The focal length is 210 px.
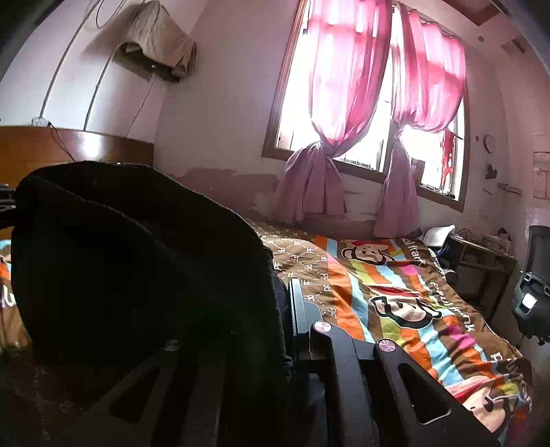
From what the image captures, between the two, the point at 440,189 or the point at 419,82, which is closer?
the point at 419,82

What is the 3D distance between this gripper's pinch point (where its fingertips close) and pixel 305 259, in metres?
0.64

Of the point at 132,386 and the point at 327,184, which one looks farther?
the point at 327,184

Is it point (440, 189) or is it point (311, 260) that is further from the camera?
point (440, 189)

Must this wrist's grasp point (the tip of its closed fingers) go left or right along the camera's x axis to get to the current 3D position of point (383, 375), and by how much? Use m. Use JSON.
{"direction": "right", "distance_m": 0.033}

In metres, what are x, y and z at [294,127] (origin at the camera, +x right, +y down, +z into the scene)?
(0.138, -0.751, 1.389)

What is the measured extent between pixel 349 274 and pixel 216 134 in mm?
1346

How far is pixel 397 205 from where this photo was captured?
133.2 cm

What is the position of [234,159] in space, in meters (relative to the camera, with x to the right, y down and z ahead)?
(-0.301, -0.530, 1.458)

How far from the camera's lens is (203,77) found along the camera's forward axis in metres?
1.32

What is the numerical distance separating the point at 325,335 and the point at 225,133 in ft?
5.26

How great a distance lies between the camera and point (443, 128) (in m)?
1.13

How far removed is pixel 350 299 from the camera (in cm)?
55.6

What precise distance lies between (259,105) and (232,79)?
1.127 ft

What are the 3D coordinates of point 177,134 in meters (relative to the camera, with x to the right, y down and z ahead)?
(-0.792, -0.782, 1.442)

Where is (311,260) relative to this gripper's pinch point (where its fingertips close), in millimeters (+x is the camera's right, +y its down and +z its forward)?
(127, 65, 619)

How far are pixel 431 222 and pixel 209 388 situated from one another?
1863 mm

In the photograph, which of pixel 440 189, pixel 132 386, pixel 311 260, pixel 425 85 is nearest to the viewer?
pixel 132 386

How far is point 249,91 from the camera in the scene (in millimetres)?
1335

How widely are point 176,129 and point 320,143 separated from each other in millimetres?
1133

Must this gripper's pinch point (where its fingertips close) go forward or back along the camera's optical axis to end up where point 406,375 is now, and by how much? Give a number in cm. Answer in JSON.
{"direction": "back", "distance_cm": 8.2}

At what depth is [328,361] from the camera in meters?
0.06

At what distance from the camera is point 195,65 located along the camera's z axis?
4.232ft

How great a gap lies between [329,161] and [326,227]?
0.47 meters

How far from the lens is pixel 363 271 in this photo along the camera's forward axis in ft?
3.19

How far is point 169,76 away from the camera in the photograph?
1220 millimetres

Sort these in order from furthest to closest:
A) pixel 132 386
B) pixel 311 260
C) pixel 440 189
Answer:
1. pixel 440 189
2. pixel 311 260
3. pixel 132 386
